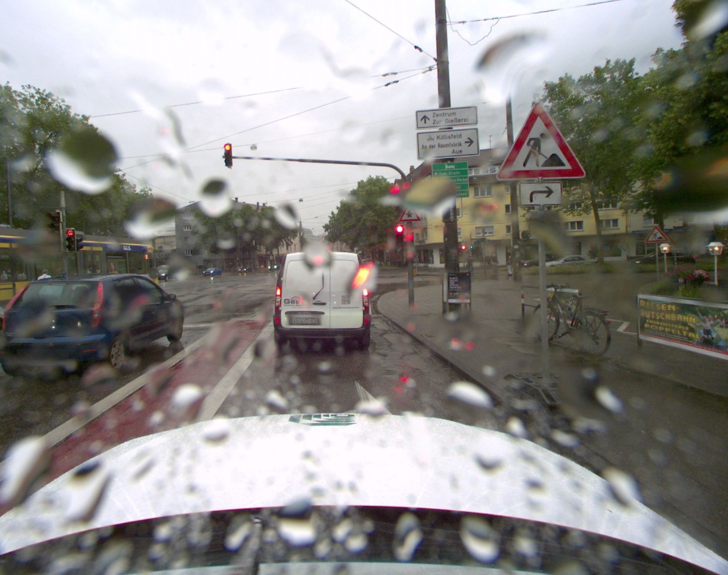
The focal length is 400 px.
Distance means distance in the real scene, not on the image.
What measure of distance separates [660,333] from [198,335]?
786 centimetres

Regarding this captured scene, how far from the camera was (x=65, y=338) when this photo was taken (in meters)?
5.14

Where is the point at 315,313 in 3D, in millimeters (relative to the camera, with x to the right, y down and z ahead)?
(-854, 429, 6863)

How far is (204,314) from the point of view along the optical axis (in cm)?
1251

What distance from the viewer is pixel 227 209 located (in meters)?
75.8

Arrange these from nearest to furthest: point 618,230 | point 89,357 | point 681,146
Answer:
point 89,357 → point 681,146 → point 618,230

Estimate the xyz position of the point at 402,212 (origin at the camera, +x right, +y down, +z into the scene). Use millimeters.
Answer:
(1367, -2723, 14980)

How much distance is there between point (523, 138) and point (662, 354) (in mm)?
5757

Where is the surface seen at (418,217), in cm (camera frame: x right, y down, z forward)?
(194, -257, 1496)

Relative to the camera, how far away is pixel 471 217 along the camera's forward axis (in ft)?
38.8

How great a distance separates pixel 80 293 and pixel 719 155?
70.2 feet

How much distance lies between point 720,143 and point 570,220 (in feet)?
137

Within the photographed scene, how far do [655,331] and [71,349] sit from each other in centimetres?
776

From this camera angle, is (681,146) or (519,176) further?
(681,146)

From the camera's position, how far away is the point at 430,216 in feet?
39.5

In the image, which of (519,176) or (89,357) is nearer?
(519,176)

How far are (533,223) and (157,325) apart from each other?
56497mm

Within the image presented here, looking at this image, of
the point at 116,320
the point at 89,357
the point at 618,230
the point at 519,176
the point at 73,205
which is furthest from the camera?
the point at 618,230

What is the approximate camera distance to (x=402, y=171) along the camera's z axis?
12.0 m

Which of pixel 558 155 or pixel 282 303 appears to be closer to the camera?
pixel 558 155

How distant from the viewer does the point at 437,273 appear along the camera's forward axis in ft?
39.7

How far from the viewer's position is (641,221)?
54414 mm

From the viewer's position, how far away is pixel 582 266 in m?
35.0
